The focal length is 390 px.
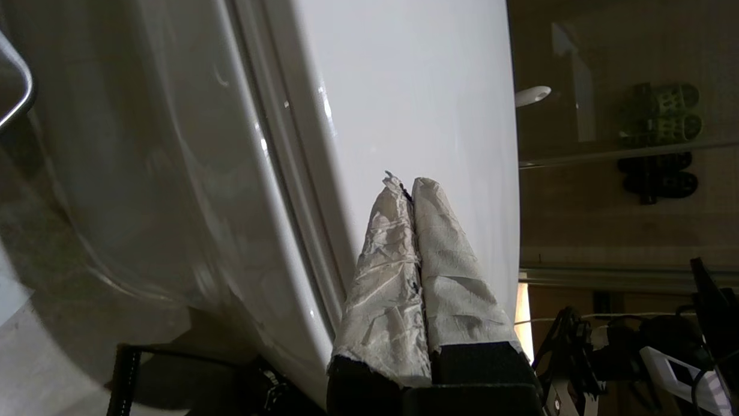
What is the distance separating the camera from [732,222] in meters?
1.354

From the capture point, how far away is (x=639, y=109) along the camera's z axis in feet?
4.894

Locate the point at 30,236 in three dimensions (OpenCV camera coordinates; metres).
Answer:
(-0.423, 0.035, 0.483)

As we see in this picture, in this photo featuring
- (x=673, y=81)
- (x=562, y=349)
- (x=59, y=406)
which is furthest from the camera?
(x=673, y=81)

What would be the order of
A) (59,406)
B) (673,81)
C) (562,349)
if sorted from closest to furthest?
(59,406) < (562,349) < (673,81)

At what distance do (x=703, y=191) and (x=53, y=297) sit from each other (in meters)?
1.860

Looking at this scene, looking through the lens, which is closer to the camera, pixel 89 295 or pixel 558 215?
pixel 89 295

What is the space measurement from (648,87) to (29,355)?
189.0 centimetres

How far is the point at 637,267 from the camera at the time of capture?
116.0 cm

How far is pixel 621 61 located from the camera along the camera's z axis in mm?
1480

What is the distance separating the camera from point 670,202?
1450mm

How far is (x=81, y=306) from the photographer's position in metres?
0.515

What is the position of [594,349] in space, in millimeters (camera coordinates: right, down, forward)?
(358, 227, 612)

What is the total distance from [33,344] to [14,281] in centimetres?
8.0

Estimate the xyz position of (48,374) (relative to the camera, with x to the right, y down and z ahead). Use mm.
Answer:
(-402, 209, 481)

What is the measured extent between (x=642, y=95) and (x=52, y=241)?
1.819 m

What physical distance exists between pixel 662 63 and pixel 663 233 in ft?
2.084

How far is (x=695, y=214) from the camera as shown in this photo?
4.629ft

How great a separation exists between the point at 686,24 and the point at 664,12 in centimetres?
8.4

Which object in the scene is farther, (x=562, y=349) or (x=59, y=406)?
(x=562, y=349)

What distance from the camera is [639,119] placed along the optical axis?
58.84 inches

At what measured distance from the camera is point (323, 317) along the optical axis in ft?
0.742
